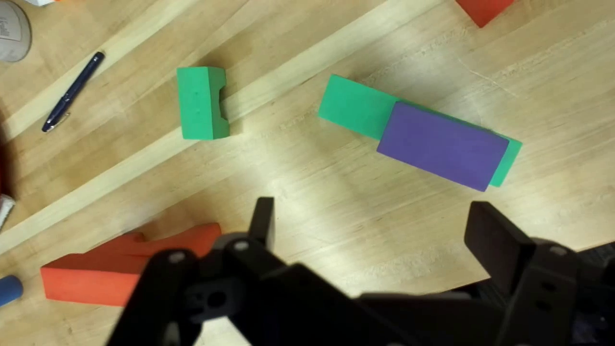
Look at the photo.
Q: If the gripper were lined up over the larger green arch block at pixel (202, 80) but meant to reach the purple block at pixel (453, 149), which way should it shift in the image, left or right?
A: right
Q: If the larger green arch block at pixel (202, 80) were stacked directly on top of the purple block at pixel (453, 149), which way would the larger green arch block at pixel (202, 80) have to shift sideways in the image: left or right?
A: right
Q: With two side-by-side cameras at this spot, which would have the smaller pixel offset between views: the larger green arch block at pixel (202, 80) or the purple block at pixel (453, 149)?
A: the larger green arch block
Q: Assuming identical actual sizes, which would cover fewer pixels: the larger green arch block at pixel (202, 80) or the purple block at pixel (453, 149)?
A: the larger green arch block
